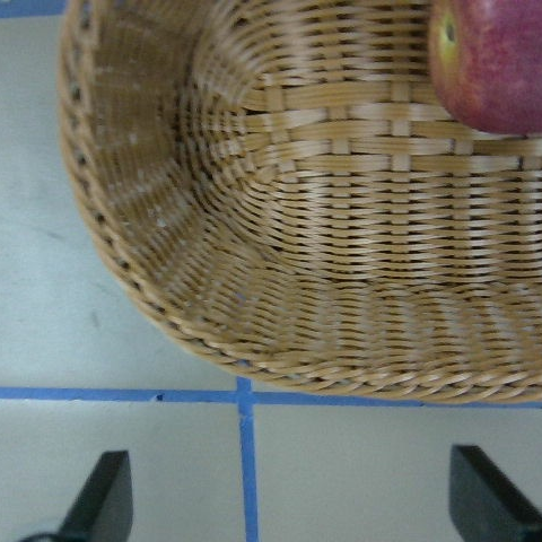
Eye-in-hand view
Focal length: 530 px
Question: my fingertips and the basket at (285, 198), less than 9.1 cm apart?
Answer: no

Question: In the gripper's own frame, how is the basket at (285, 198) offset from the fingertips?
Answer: right: 0.7 cm, up: 8.3 cm and forward: 12.9 cm

